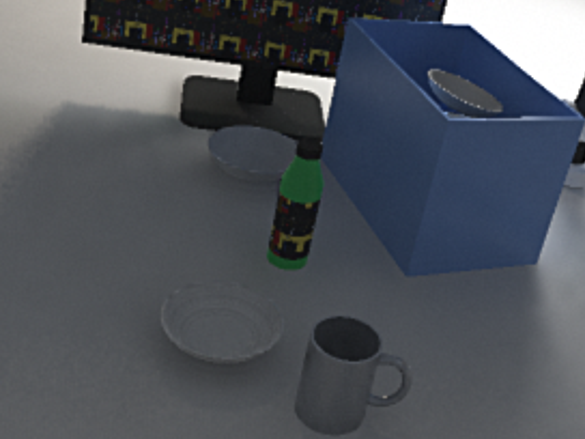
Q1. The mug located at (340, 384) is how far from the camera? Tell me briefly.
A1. It's 36.1 inches away.

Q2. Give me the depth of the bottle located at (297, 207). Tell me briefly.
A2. Roughly 44.2 inches from the viewpoint.

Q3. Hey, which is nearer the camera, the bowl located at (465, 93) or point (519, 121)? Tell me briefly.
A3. Point (519, 121) is closer.

